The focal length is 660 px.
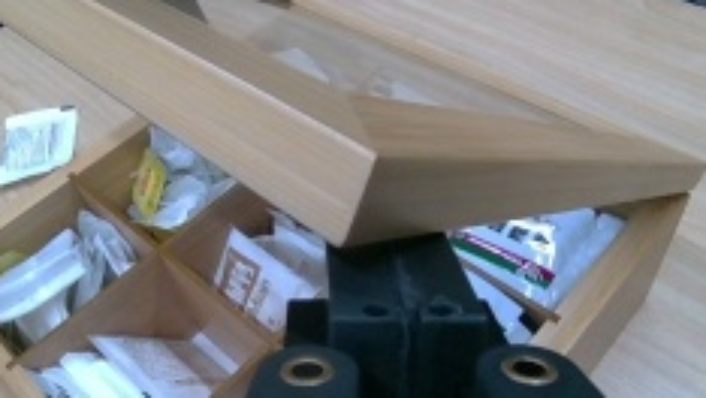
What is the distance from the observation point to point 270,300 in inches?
10.55

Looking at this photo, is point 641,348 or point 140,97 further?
point 641,348

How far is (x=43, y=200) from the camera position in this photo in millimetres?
292

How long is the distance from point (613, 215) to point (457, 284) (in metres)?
0.196

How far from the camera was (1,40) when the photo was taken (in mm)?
524

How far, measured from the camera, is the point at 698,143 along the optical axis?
0.375 m

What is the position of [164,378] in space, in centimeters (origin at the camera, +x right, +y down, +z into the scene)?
(-7.4, 7.1, 25.3)

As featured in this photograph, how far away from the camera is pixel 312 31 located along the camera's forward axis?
35.7 cm

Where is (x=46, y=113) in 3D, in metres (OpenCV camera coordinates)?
(-0.216, -0.061, 0.454)

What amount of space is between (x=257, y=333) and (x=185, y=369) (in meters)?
0.054

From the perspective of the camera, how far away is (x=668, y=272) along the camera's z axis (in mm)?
321

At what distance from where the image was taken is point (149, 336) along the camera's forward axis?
0.916 feet

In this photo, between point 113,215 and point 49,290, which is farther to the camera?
point 113,215

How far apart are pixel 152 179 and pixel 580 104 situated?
25.8cm

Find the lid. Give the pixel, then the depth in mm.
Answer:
[185, 79], 103 mm

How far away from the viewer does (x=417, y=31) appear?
47.0 cm

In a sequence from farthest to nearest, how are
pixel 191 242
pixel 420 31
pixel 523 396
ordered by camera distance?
pixel 420 31 > pixel 191 242 > pixel 523 396

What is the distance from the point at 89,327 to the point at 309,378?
0.210 metres
